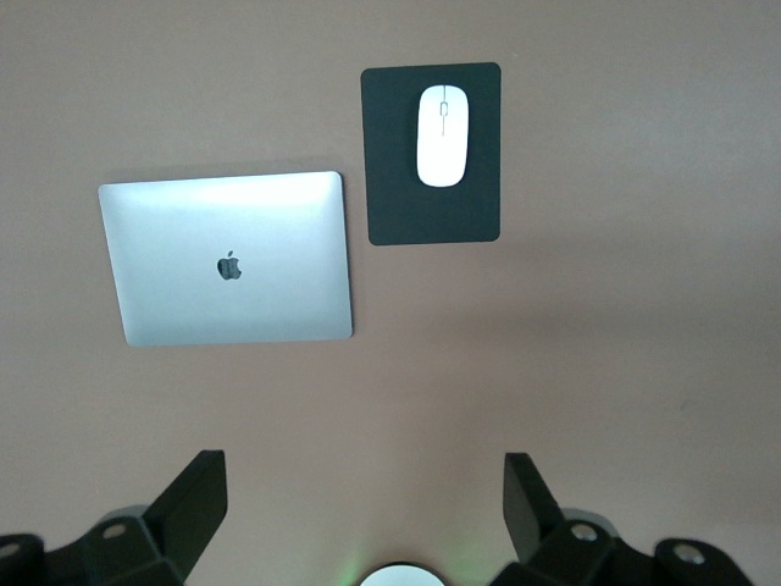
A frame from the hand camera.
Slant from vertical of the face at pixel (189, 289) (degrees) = 89
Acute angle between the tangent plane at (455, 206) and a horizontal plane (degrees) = 1
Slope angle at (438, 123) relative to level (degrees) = 7
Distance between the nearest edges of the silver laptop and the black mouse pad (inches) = 1
